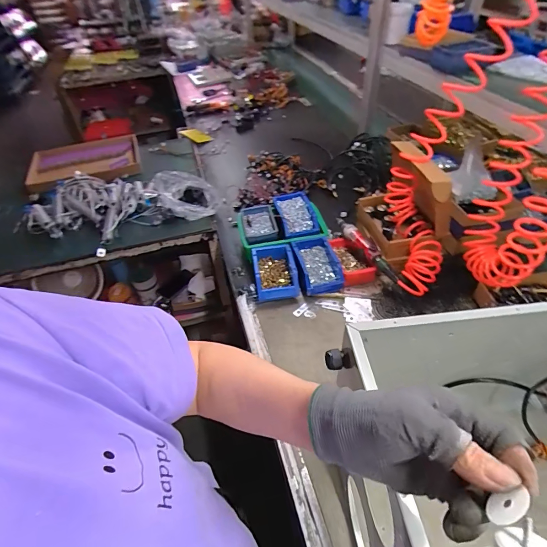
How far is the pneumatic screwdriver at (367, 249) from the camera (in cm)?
93.8
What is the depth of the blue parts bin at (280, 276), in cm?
92.6
